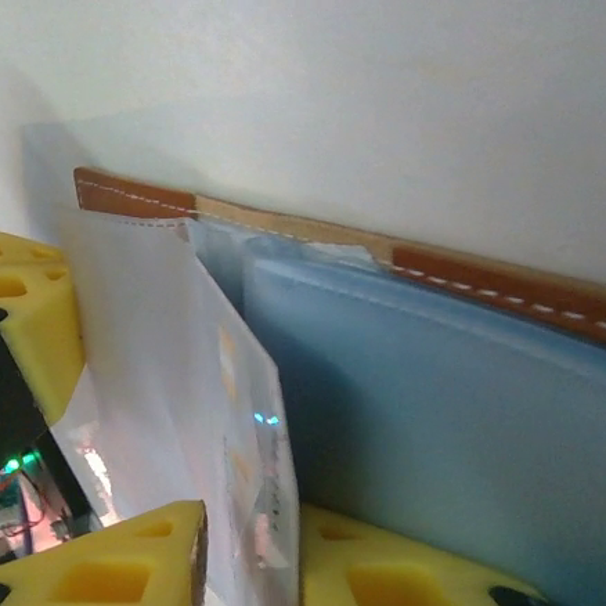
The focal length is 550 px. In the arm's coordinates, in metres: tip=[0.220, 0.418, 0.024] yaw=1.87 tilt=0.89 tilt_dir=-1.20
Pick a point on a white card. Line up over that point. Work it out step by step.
White card: at (216, 401)
Going straight down, the gripper lands at: (248, 526)
Gap right in the picture ≈ -0.021 m
Gap up in the picture ≈ 0.011 m
Picture right, in the arm's axes = (cos(yaw), sin(yaw)) = (cos(1.87), sin(1.87)) = (-0.295, 0.956)
Picture up, in the arm's axes = (-sin(yaw), cos(yaw)) = (-0.956, -0.295)
Move = gap right × picture right + gap up × picture up = -0.021 × (-0.295, 0.956) + 0.011 × (-0.956, -0.295) = (-0.004, -0.023) m
New position = tip + move = (0.220, 0.418) + (-0.004, -0.023) = (0.216, 0.395) m
Distance to move = √((-0.004)² + (-0.023)²) = 0.023 m
Already lined up (within 0.02 m)? 0.023 ≥ 0.02, so no
